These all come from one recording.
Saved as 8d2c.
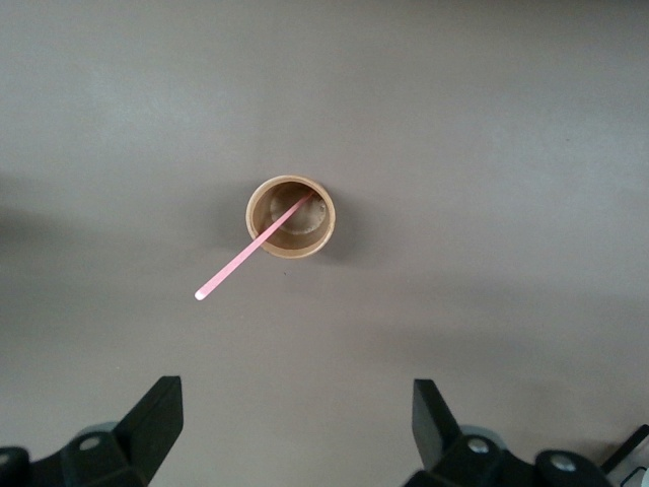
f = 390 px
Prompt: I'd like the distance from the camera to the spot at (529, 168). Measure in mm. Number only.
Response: 485

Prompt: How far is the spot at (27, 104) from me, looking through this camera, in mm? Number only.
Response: 475

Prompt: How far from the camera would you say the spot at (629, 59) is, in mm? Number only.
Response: 464

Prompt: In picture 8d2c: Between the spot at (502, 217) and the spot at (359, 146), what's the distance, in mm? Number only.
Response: 202

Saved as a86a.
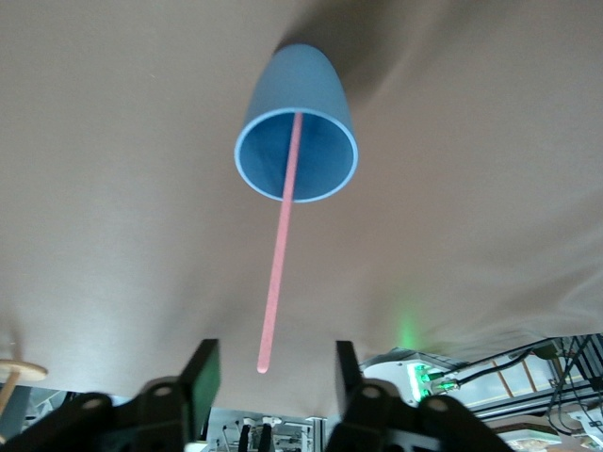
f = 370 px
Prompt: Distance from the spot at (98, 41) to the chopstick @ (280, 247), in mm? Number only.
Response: 216

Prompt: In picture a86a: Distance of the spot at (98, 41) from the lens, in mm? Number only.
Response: 279

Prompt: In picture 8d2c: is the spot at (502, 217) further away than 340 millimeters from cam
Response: yes

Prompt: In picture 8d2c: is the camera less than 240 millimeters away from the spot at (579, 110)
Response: no

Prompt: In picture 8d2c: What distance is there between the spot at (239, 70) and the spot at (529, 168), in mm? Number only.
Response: 375

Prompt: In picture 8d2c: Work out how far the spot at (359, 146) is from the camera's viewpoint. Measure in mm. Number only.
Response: 482

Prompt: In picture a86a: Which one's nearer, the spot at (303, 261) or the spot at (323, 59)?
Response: spot at (323, 59)

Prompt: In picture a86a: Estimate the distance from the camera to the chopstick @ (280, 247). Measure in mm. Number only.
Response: 241

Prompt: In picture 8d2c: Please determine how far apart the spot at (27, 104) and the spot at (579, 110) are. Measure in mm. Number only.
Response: 674

